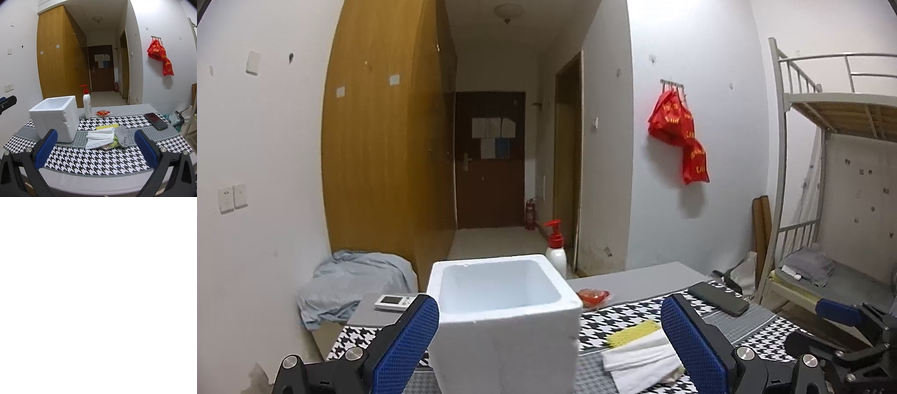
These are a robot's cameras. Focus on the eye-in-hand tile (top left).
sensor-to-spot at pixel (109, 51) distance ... 3.56 meters
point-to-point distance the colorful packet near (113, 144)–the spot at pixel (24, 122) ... 1.43 meters
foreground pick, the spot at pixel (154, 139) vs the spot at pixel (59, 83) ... the spot at pixel (154, 139)
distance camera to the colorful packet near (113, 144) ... 0.31 meters
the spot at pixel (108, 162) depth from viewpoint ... 0.25 meters
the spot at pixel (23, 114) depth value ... 1.07 meters
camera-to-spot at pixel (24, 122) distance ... 1.07 meters
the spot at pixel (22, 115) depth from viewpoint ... 1.05 meters
